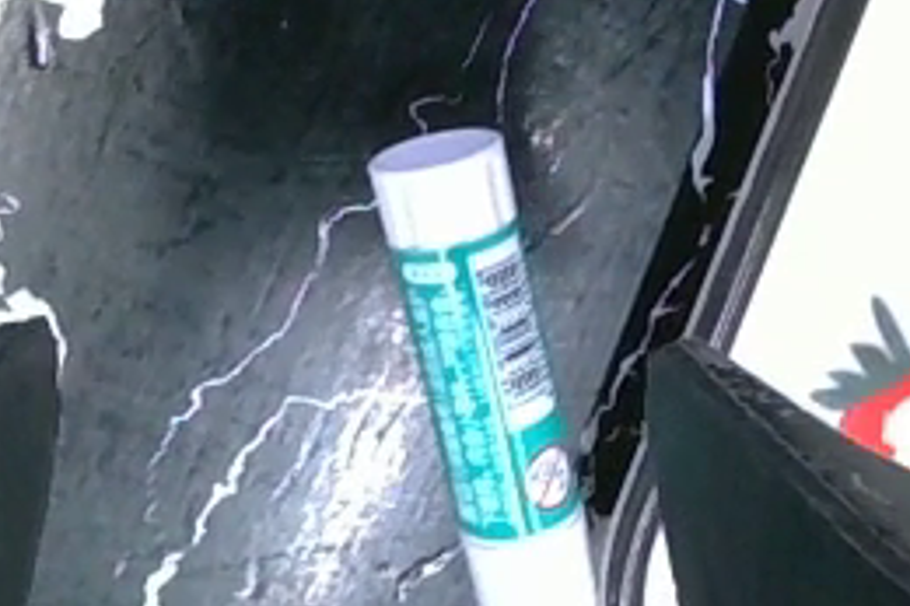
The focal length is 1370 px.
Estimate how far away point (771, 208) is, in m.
0.195
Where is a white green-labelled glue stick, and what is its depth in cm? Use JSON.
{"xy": [446, 183], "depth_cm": 19.1}
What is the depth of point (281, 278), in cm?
21.2
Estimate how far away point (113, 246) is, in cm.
20.9
